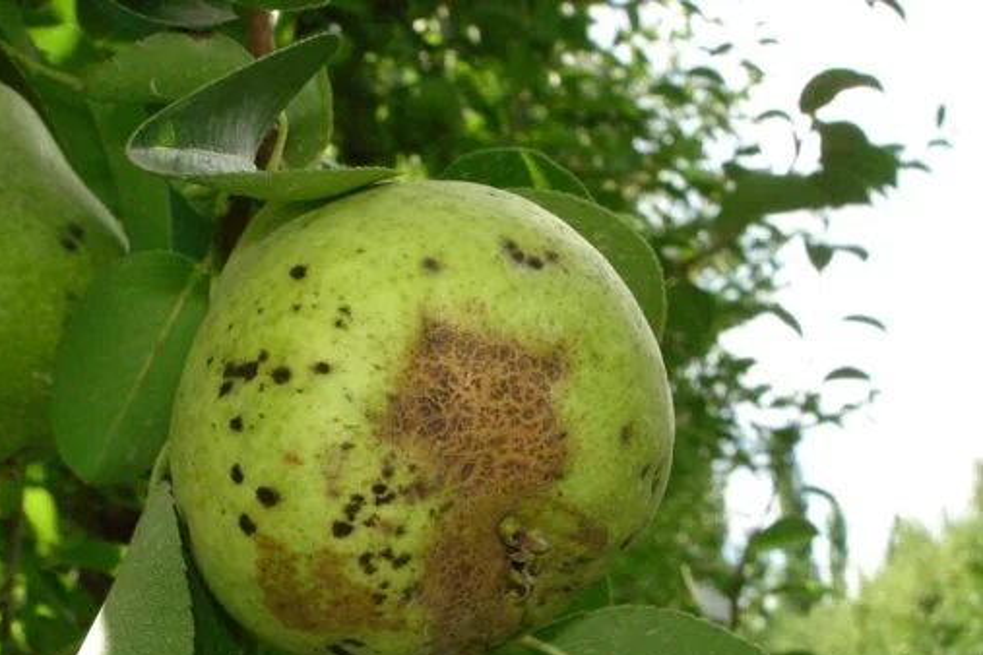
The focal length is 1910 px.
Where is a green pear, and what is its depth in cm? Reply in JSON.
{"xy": [417, 427], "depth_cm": 24.4}
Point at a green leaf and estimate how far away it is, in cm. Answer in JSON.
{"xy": [200, 68], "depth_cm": 28.9}
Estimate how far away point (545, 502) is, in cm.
25.4
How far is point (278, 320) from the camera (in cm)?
24.8
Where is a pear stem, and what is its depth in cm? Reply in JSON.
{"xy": [30, 61], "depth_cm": 31.7}
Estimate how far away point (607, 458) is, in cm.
25.3
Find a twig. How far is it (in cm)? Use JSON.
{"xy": [6, 642], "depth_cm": 42.7}
